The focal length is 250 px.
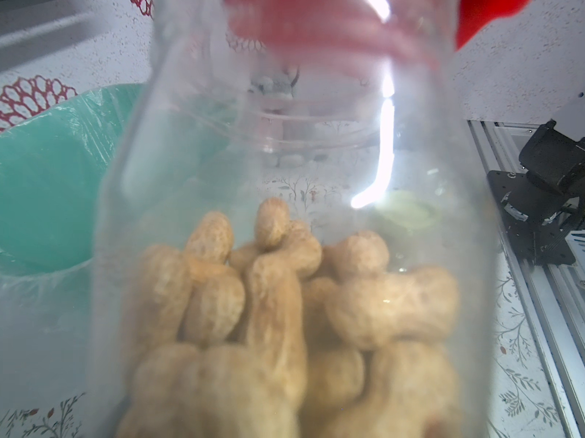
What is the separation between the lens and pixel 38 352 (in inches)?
5.18

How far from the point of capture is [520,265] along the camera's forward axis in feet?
1.265

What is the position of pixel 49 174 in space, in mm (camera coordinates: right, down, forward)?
(-245, -42, 232)

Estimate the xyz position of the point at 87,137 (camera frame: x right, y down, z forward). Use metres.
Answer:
(-0.229, -0.085, 0.260)

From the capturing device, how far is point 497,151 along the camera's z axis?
54.6 centimetres

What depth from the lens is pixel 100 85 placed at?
0.462 meters

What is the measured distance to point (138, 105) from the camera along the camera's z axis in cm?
28.6

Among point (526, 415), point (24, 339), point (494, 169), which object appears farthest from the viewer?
point (494, 169)

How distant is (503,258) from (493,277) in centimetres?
4.8

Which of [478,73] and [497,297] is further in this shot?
[478,73]

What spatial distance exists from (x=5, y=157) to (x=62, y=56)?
1.051 ft

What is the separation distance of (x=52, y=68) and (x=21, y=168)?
0.301 metres

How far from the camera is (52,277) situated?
4.67 inches

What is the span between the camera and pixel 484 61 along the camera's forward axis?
0.575 meters

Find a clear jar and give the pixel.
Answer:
(285, 171)

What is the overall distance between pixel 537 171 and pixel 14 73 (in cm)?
80.3

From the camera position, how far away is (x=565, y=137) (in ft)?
1.215

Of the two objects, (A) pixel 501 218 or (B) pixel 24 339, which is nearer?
(B) pixel 24 339
